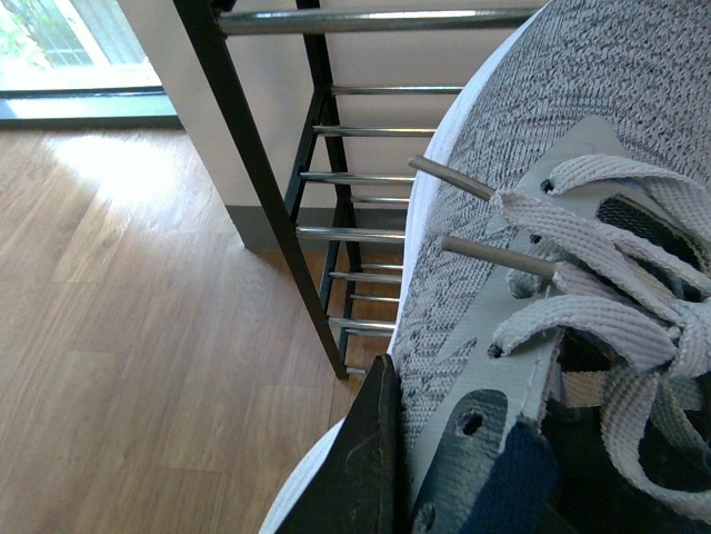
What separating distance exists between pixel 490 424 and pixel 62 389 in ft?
2.81

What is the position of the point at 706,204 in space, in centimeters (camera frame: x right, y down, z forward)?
(6.7, -1.3, 8.3)

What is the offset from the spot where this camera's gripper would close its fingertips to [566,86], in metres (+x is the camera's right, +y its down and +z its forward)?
(0.041, -0.065, 0.002)

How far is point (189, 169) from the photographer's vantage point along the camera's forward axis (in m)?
0.97

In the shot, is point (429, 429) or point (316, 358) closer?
point (429, 429)

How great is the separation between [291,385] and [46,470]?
39.0 cm

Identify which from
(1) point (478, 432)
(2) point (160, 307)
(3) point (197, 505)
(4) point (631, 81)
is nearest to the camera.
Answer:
(1) point (478, 432)

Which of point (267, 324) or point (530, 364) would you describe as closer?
point (530, 364)

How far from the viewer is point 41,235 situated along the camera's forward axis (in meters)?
0.92

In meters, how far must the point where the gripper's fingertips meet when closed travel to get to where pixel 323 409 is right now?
0.59

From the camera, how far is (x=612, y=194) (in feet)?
0.28

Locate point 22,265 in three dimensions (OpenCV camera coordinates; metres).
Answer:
(-0.668, -0.014, 0.884)

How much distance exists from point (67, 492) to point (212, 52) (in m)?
0.69

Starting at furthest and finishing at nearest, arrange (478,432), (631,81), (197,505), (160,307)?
(160,307) → (197,505) → (631,81) → (478,432)

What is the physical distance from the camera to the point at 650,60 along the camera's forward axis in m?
0.10

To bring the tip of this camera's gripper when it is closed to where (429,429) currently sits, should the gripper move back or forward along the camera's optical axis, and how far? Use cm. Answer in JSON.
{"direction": "back", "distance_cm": 3.1}

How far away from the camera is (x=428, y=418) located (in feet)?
0.24

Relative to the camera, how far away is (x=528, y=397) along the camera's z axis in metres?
0.06

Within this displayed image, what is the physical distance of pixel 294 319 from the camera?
75.0 centimetres

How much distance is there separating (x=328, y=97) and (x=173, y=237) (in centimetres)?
55.4

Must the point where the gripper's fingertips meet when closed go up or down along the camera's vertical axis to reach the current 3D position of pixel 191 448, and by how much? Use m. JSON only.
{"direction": "down", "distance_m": 0.242}

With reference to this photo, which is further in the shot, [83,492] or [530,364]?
[83,492]

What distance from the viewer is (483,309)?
80 millimetres

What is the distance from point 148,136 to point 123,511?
797 millimetres

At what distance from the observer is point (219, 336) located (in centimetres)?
75.1

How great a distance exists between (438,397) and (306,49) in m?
0.42

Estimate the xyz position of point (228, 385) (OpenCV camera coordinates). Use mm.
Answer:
(-200, 179, 703)
